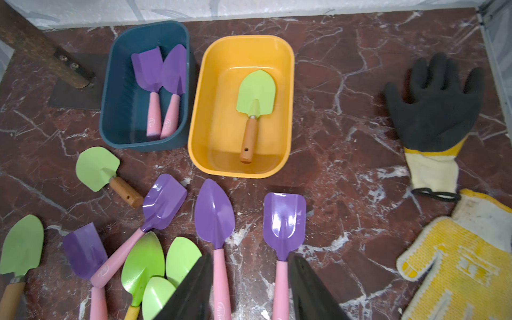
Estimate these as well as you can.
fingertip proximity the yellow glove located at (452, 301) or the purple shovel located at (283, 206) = the purple shovel
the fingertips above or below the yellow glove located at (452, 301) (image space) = above
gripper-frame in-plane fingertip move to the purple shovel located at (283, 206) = 5 cm to the right / 11 cm down
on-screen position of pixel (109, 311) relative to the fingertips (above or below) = below
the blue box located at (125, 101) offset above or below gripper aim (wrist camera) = 2 cm up
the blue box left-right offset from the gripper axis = 27 cm to the left
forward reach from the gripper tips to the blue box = 33 cm
